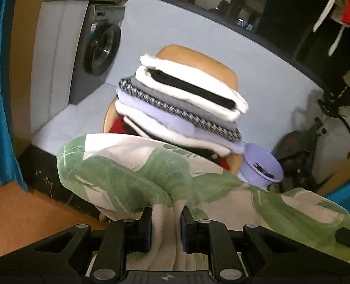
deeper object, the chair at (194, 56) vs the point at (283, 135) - the point at (283, 135)
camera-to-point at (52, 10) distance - 80.9cm
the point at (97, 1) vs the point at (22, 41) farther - the point at (97, 1)
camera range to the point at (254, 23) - 153.7cm
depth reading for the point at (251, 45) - 160.6cm
